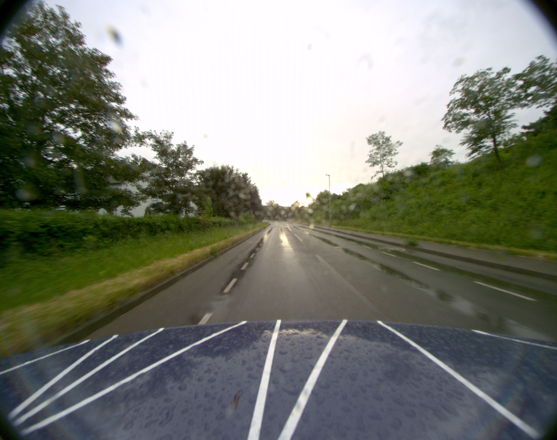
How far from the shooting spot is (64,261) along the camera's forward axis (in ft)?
20.7

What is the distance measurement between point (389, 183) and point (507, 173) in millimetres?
11733

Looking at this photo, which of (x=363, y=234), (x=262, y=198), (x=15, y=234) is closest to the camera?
(x=15, y=234)

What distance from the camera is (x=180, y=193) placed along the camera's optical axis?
1559 centimetres

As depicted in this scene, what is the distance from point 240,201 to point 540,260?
30948 millimetres

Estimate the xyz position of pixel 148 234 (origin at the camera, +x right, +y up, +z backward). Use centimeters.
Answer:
(-739, -70, -1098)

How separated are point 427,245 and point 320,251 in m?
5.46

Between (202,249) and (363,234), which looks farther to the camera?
(363,234)

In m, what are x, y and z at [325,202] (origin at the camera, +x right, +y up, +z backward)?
(15.31, 6.65, -65.75)

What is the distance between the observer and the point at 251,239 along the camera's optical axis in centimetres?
1695

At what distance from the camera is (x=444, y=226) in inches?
436

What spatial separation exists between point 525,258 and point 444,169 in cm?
2098

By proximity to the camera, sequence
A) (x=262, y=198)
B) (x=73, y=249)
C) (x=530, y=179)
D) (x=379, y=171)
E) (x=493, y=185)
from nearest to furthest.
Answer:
(x=73, y=249) → (x=530, y=179) → (x=493, y=185) → (x=379, y=171) → (x=262, y=198)

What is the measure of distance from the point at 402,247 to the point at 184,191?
14425 mm

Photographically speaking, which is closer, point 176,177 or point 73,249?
point 73,249

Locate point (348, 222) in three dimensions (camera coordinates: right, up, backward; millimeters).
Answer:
(9267, -16, -26350)

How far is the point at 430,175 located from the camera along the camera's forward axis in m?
22.3

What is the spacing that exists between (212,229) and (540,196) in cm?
2203

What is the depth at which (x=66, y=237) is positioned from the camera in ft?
21.1

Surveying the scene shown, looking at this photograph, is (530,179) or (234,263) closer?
(234,263)

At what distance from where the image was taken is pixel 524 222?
309 inches

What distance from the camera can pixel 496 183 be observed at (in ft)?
38.9

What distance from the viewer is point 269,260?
7940 millimetres
